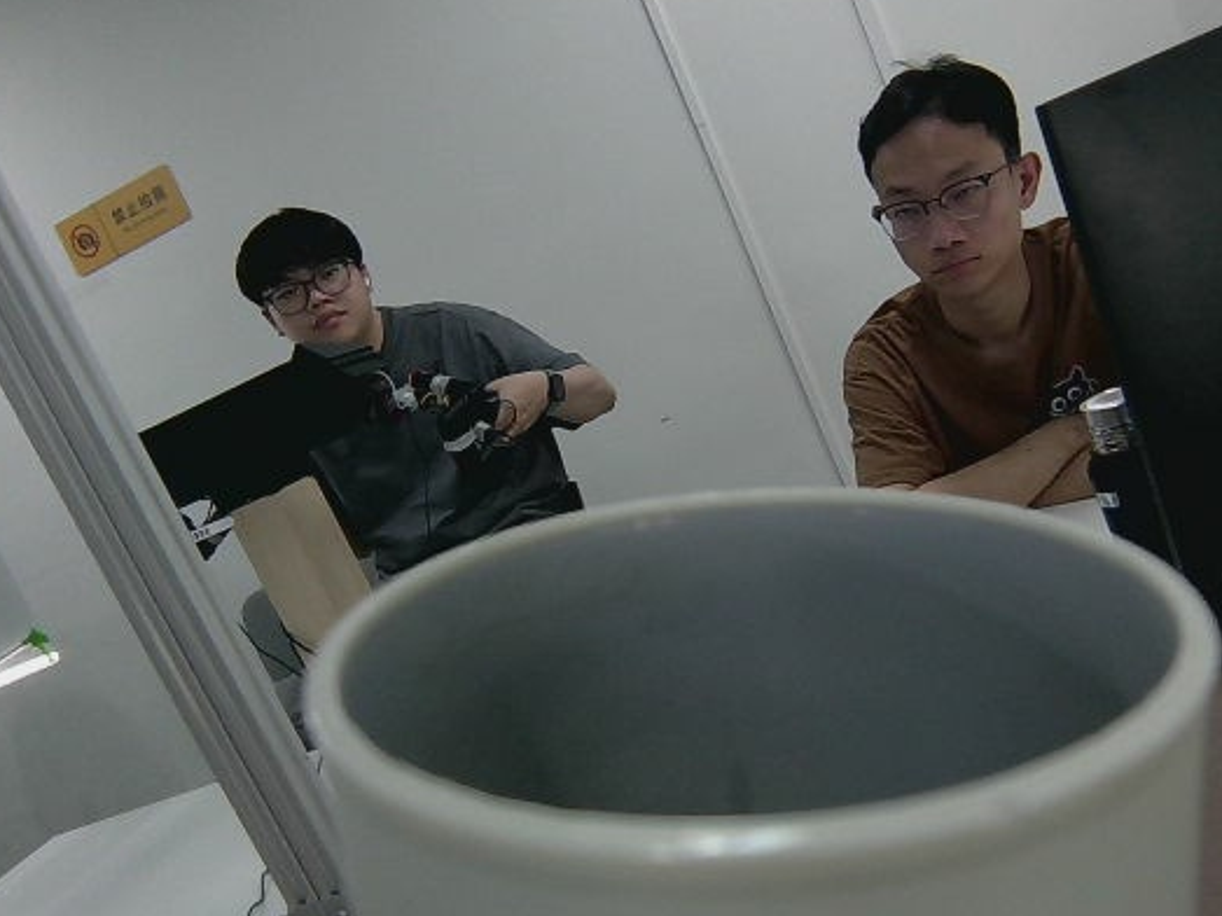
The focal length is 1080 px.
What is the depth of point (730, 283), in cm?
255.9
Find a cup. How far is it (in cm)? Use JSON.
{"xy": [802, 760], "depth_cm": 14.0}
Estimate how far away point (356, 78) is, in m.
2.61
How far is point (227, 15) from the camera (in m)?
2.63
